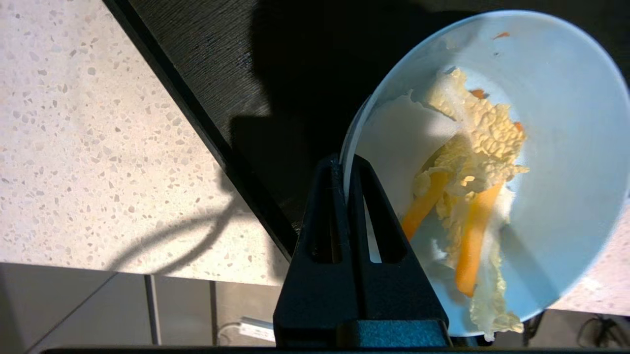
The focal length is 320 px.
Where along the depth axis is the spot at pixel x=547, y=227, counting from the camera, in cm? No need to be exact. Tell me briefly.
Relative to the camera, the spot at pixel x=547, y=227 sits at a depth of 15 centimeters.
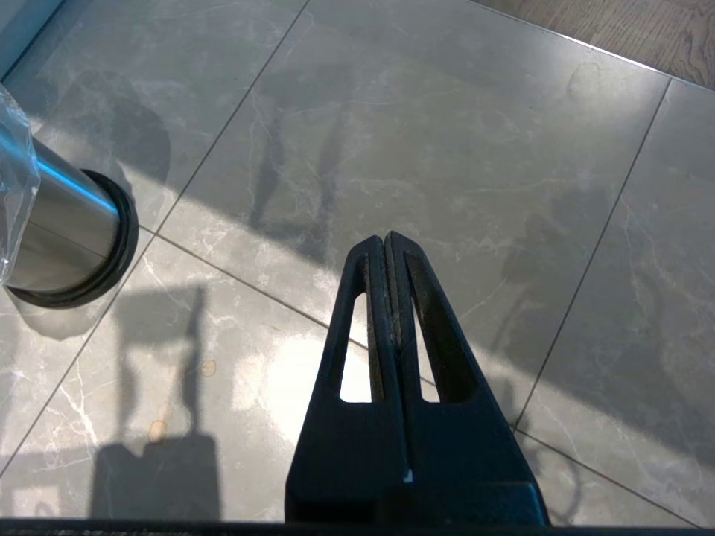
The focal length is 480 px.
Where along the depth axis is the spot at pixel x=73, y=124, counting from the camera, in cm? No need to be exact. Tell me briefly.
Relative to the camera, the spot at pixel x=73, y=124 sits at a depth of 80 centimeters.
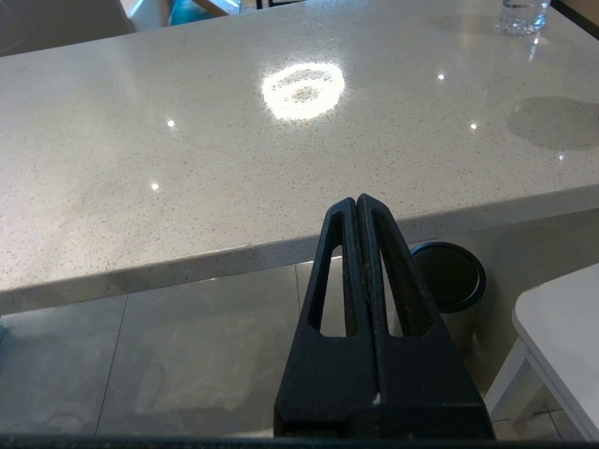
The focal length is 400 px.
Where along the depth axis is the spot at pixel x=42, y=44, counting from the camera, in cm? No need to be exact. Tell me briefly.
Relative to the camera, the spot at pixel x=42, y=44 sits at a depth of 214 centimeters.
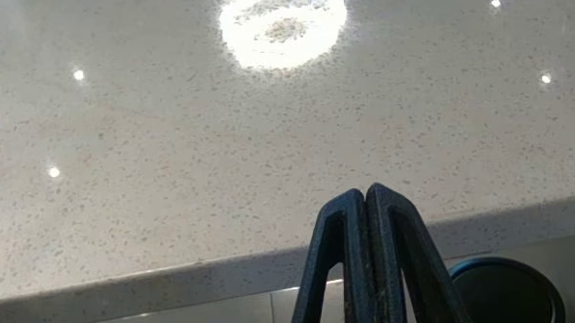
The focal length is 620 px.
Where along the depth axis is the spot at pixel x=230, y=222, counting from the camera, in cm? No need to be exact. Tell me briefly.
Relative to the camera, the spot at pixel x=230, y=222 sits at a depth of 41 centimeters.
